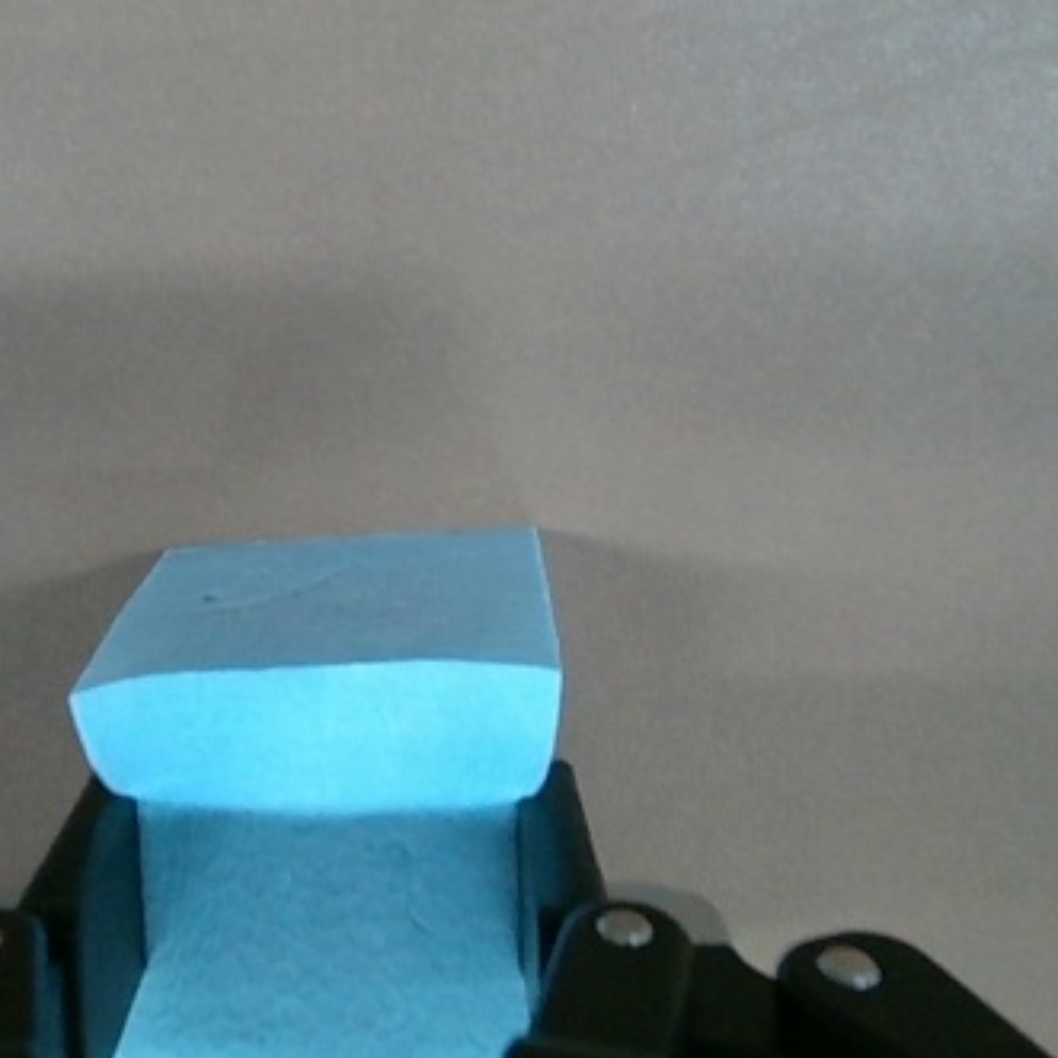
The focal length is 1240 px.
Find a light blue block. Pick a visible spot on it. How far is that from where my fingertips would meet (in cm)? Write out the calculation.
Where the fingertips would meet: at (331, 823), depth ≈ 16.4 cm
Light blue block: at (318, 672), depth ≈ 13.5 cm
Forward = object depth - fingertip depth = 13.5 - 16.4 = -2.9 cm
Right of the fingertips ≈ 0.0 cm
Down from the fingertips ≈ -2.7 cm
Total distance = √(forward² + right² + down²) = √((-2.9)² + 0.0² + (-2.7)²) = 4.0 cm
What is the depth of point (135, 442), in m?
0.20
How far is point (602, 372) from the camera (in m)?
0.19
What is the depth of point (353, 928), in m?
0.14
